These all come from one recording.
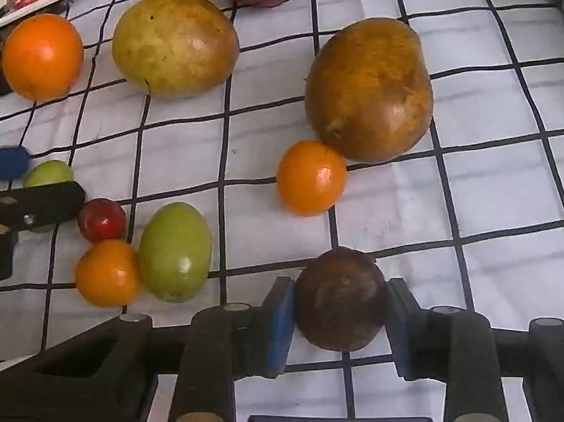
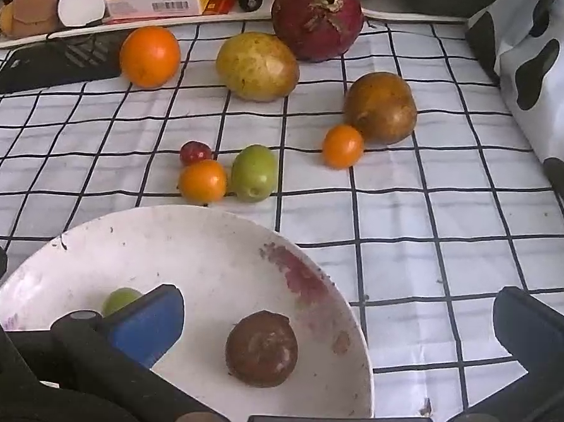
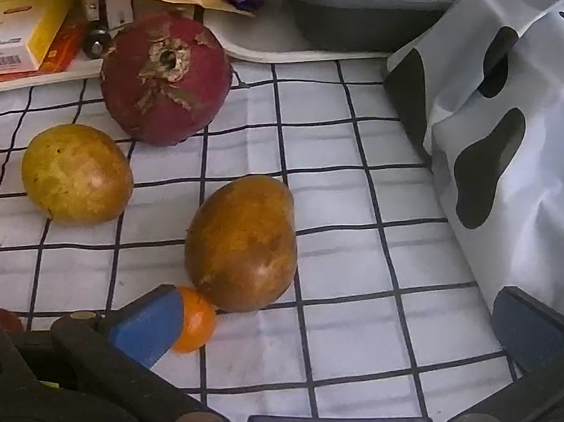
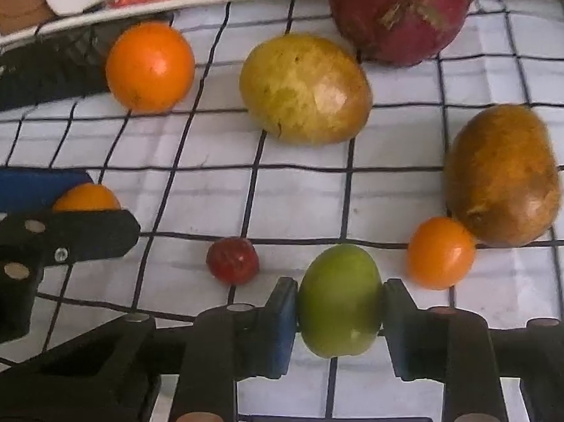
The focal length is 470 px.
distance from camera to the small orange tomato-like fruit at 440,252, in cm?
The camera is 17.6 centimeters from the small orange tomato-like fruit at 440,252.
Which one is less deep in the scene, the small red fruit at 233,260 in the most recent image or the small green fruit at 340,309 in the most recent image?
The small green fruit is in front.
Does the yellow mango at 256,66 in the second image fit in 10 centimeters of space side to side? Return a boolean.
True
